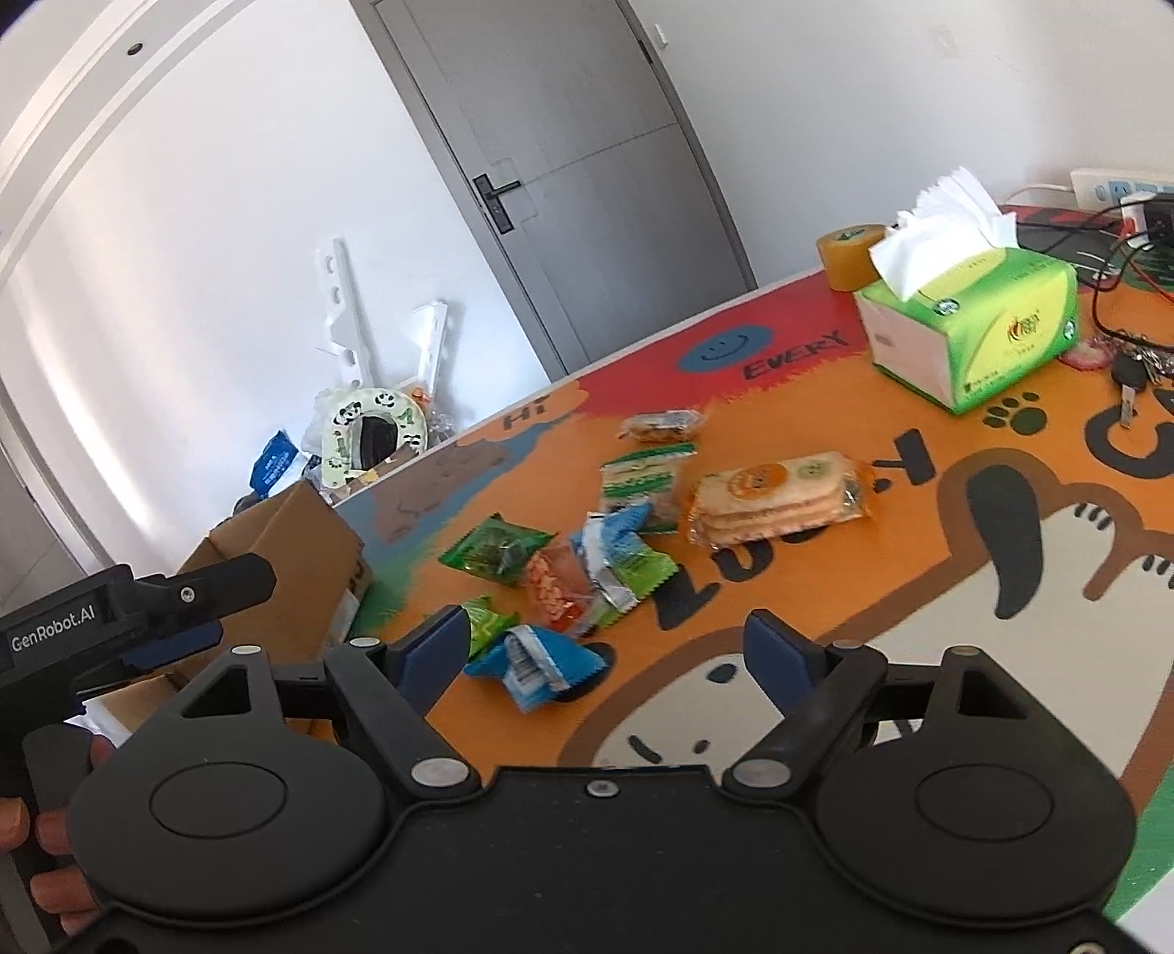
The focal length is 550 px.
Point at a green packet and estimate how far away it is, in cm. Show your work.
Position in the image: (495, 551)
Endpoints: (483, 578), (505, 522)
Size in the image = sqrt((505 - 483)^2 + (578 - 522)^2) = 60 px
Physical size ≈ 3.7 cm
Distance from the camera = focal length * physical size / size in the image = 550 * 3.7 / 60 = 33.9 cm
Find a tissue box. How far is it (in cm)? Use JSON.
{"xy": [1000, 312], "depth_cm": 23.2}
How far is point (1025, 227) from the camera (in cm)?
43.2
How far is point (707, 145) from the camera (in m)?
1.59
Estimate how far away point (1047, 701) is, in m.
0.13
